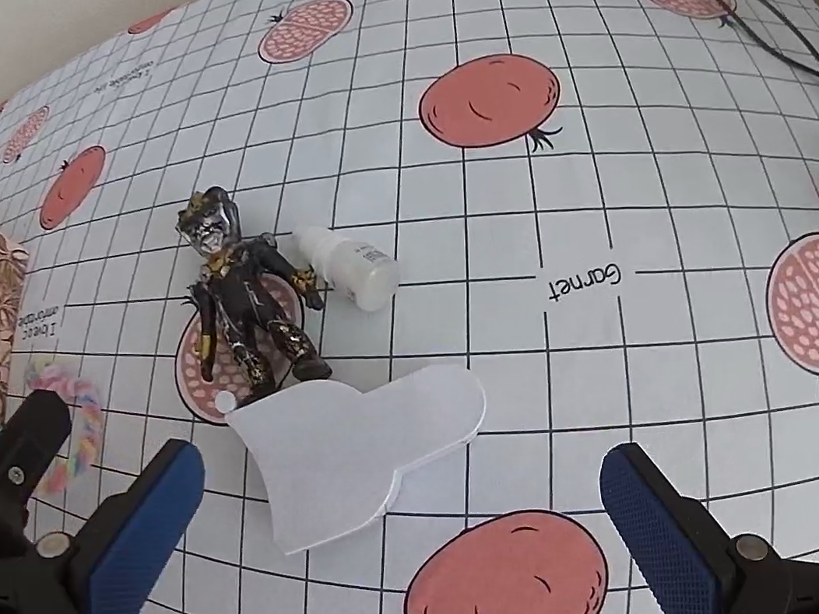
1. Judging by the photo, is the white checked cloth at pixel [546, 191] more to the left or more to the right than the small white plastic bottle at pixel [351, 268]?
Right.
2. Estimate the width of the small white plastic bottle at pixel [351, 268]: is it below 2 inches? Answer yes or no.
Yes.
